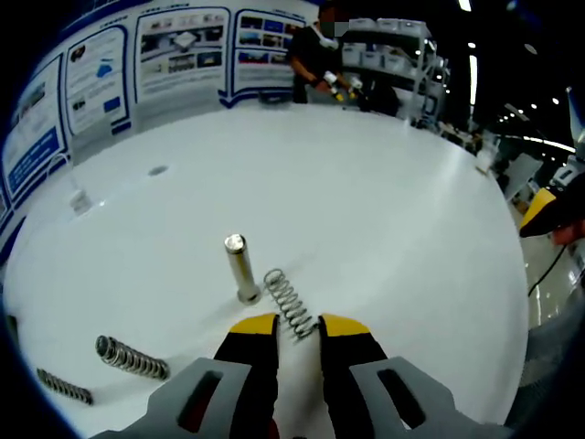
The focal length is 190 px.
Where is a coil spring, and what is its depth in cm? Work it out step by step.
Location: (287, 301)
Endpoints: (278, 309), (299, 298)
Span in the image = √((299 − 278)² + (309 − 298)²) = 24 px
Actual span ≈ 1.6 cm
Distance = focal length × actual span / span in the image = 190 × 1.6 / 24 = 12.7 cm
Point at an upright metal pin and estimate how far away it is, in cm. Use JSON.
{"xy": [239, 267], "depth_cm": 9.8}
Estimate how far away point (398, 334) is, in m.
0.11
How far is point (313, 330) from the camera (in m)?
0.11
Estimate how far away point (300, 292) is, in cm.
13.7
